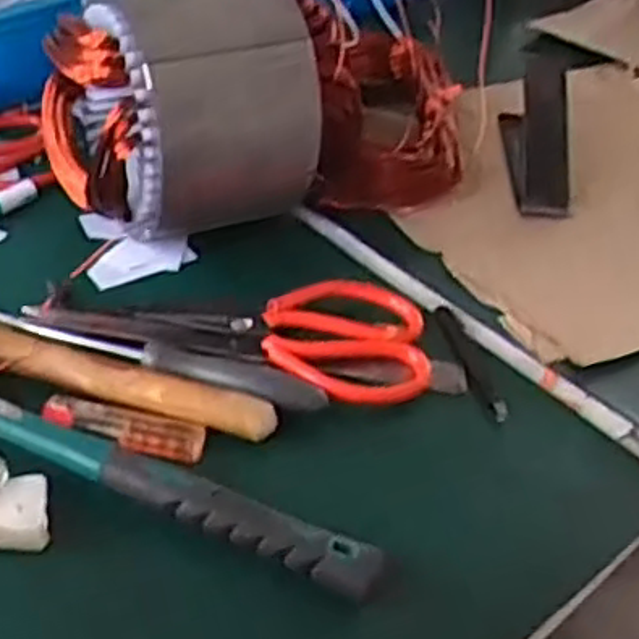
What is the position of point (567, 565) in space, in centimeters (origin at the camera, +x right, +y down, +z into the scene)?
(12.9, 13.1, 52.4)

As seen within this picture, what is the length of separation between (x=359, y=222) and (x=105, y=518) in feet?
1.023

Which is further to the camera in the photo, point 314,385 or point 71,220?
point 71,220

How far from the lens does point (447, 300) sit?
607 mm

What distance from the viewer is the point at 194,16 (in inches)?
20.51

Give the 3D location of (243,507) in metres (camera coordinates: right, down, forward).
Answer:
(-0.036, 0.089, 0.449)

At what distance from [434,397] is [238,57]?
0.219 metres

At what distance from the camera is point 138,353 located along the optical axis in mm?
521

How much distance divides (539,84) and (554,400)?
0.265 m

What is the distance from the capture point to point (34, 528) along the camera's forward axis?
1.408 feet

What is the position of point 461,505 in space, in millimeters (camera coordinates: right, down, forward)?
(79, 106, 550)

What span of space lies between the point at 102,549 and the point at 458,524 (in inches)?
8.45

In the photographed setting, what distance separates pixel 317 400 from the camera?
518 mm

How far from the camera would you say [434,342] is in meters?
0.573

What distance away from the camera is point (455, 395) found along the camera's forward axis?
1.812 feet

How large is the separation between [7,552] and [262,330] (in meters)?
0.192

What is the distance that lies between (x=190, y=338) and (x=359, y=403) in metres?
0.104

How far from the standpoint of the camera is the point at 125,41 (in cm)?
52.4

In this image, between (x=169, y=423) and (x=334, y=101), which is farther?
(x=334, y=101)

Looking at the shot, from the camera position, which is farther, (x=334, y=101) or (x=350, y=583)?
(x=334, y=101)

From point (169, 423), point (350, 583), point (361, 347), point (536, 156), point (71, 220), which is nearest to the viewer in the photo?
point (350, 583)

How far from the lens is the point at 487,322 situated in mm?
594

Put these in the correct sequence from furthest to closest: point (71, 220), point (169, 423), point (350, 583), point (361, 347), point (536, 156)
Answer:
1. point (536, 156)
2. point (71, 220)
3. point (361, 347)
4. point (169, 423)
5. point (350, 583)
